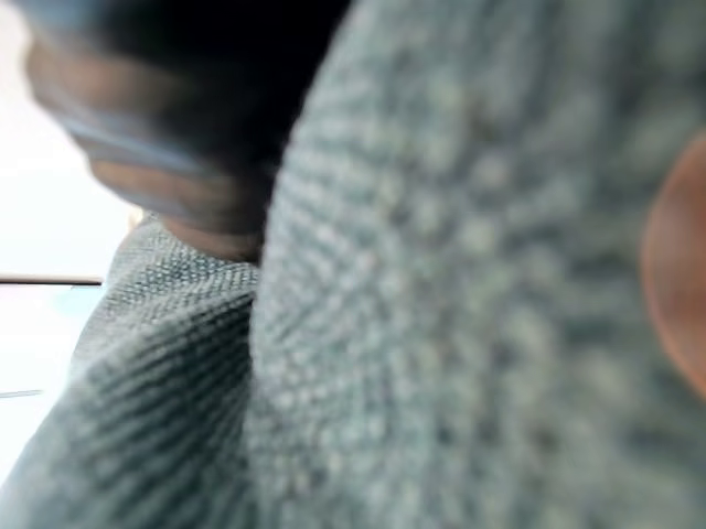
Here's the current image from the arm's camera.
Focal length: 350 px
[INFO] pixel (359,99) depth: 0.053 metres
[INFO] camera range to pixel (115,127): 0.055 metres
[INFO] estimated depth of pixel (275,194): 0.065 metres
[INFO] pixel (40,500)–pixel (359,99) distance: 0.070 metres
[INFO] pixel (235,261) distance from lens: 0.080 metres
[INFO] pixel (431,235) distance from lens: 0.048 metres
